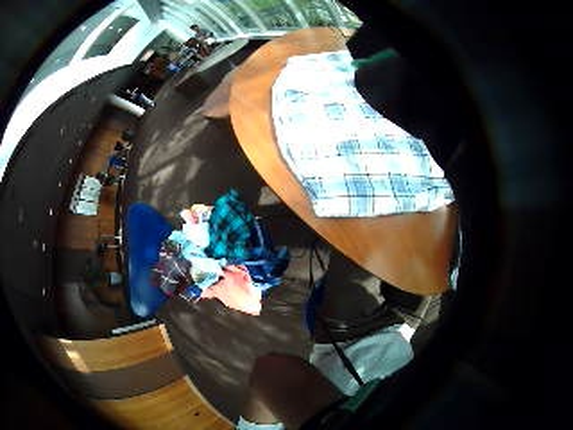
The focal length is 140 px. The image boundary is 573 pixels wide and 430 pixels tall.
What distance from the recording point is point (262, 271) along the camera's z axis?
51.3 cm

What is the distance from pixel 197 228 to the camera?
0.550 m

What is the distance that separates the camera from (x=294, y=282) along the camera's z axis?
90.4 centimetres

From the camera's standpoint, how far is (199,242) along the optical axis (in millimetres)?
541

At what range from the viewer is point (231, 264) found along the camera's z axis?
1.598 ft

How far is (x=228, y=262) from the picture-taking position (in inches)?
19.20

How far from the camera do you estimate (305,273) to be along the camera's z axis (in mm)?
871
